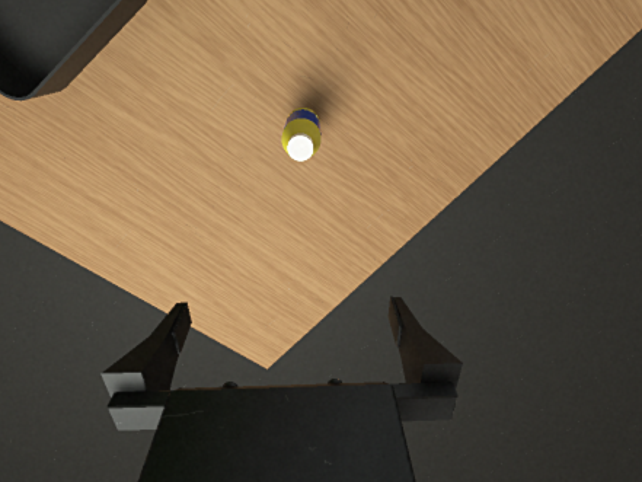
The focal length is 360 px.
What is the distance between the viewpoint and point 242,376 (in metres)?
1.787

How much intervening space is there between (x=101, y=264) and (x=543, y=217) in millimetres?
1420

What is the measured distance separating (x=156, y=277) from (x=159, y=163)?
219 millimetres

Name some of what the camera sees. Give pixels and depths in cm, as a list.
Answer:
- bottle [302, 134]: 41.4 cm

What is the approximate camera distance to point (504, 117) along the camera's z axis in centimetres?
51.8

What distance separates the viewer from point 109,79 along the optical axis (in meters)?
0.478

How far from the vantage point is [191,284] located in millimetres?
665

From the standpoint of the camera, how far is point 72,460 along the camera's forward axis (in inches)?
83.37

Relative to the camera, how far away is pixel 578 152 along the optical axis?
1.238m

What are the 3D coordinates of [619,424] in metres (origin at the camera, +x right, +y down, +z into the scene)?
(1.536, 0.931, 2.022)

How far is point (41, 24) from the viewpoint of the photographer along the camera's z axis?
0.438m

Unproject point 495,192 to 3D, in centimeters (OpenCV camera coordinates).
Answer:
(62.1, -18.2, 131.1)

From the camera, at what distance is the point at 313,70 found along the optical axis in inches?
18.84

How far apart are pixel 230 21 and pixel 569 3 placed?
17.12 inches

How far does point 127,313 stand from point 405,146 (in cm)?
147.9
